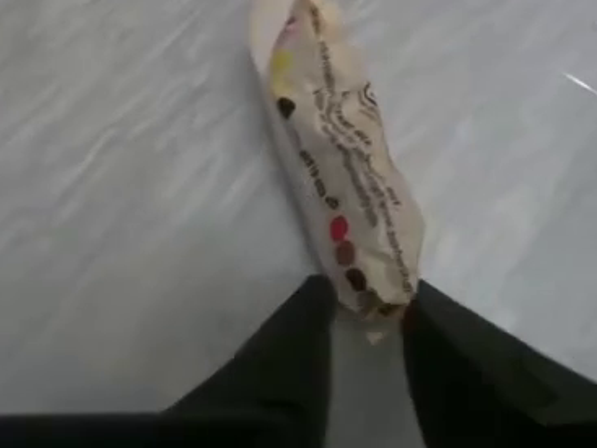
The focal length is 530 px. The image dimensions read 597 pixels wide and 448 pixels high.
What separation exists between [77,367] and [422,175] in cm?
8.5

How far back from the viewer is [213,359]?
0.357ft

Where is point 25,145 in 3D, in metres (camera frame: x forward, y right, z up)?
(0.121, -0.062, 0.018)

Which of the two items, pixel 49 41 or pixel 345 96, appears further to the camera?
pixel 49 41

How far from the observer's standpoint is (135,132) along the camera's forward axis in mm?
122

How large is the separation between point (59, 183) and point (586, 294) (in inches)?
4.73

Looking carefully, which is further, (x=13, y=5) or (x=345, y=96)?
(x=13, y=5)

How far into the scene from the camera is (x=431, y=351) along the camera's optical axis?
8.5cm

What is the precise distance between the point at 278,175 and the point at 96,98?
4.7cm

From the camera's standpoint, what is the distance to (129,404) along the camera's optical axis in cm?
10.7

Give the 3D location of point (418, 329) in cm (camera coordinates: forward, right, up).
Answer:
(9.1, 2.1, -1.8)

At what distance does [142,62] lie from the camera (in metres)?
0.127

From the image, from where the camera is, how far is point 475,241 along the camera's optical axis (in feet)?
0.388

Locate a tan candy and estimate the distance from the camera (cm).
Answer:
[337, 160], 9.7 cm

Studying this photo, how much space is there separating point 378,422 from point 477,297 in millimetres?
34

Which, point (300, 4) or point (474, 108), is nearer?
point (300, 4)

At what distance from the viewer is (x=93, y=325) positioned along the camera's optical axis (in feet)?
0.365

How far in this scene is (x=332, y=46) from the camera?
0.331 feet
